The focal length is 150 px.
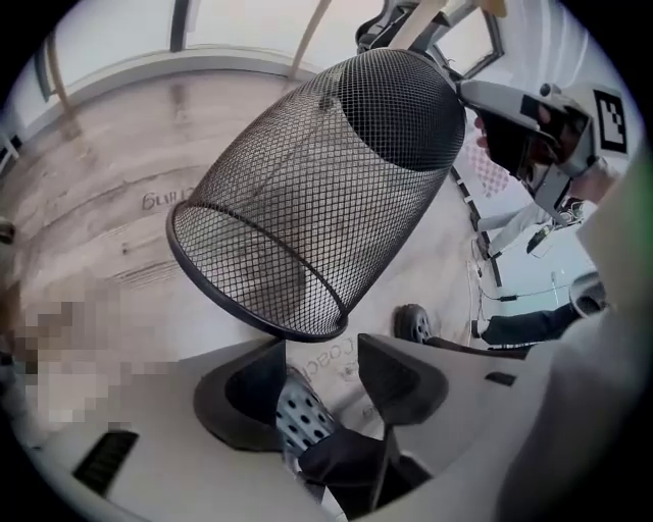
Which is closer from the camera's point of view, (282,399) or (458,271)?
(282,399)

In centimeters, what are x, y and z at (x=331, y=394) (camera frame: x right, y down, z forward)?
(1.6, 27.0, 25.3)

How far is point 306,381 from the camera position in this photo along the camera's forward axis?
214 mm

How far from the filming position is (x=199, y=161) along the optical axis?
25.1 cm

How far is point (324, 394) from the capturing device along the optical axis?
248mm

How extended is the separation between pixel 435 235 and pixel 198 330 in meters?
0.943

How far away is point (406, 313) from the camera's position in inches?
14.32

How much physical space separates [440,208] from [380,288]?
0.927 metres

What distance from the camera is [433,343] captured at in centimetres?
29.9

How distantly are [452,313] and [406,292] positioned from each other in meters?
0.398

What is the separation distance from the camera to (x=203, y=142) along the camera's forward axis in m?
0.264

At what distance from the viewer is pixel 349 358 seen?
29.3 centimetres

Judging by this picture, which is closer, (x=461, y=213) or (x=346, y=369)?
(x=346, y=369)

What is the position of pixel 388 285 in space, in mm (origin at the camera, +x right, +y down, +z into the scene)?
(180, 70, 405)

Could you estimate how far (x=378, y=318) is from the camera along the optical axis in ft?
1.181

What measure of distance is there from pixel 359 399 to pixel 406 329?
0.202 meters

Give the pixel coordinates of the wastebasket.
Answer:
(327, 184)
